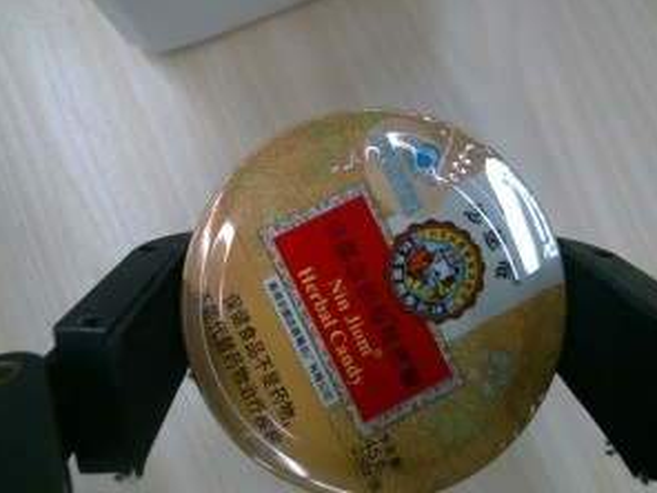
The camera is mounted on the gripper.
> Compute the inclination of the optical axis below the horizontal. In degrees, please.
84 deg
